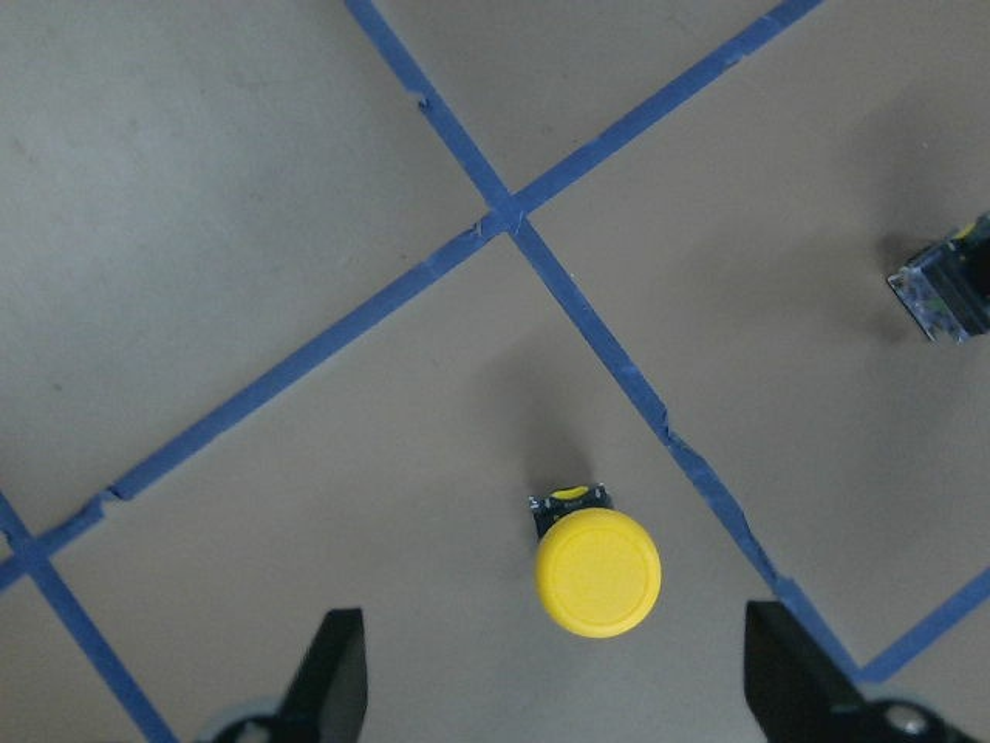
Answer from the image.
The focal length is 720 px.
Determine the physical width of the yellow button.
Somewhere near 1.8 in.
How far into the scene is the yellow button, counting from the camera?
I'd estimate 10.1 in.
